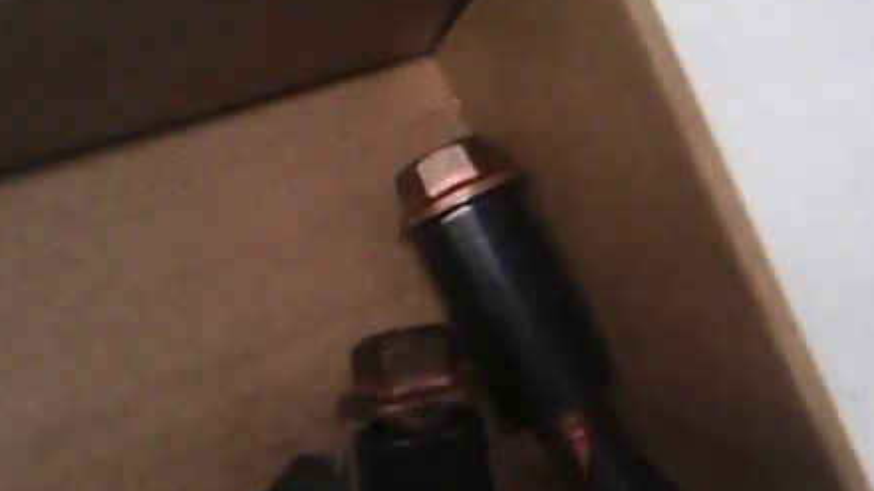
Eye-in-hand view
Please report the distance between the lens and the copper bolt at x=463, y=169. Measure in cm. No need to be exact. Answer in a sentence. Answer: The range from the camera to the copper bolt at x=463, y=169 is 14 centimeters.
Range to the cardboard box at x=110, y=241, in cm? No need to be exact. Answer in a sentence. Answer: The z-distance from the camera to the cardboard box at x=110, y=241 is 14 centimeters.
